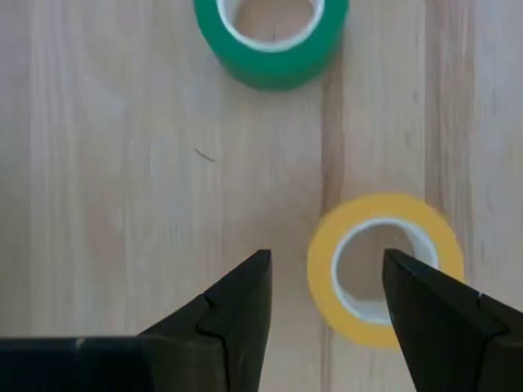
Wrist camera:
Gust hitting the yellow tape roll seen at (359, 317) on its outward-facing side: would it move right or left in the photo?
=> left
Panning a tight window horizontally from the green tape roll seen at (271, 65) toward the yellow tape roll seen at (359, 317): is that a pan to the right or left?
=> right
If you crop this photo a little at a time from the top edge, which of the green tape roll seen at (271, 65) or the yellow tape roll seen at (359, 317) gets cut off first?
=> the green tape roll
